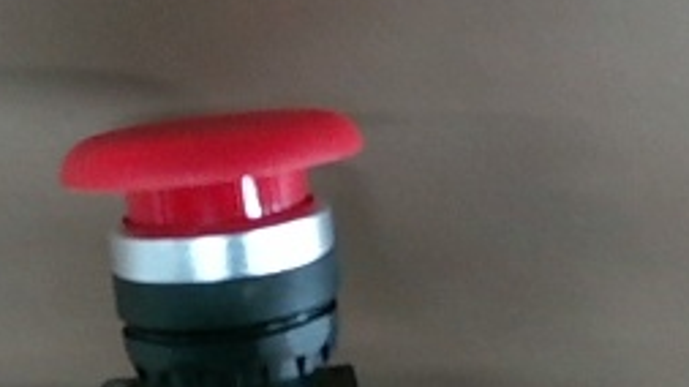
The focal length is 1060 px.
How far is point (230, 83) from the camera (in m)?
0.164
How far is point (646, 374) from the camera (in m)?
0.181
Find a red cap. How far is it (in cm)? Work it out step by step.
Pixel: (221, 173)
Edge pixels: (207, 118), (218, 232)
Span in pixels = √((218 − 207)² + (232 − 118)²) = 115 px
Real span ≈ 1.5 cm
Distance = focal length × real span ÷ span in pixels = 1060 × 1.5 ÷ 115 = 13.8 cm
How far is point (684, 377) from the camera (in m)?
0.181
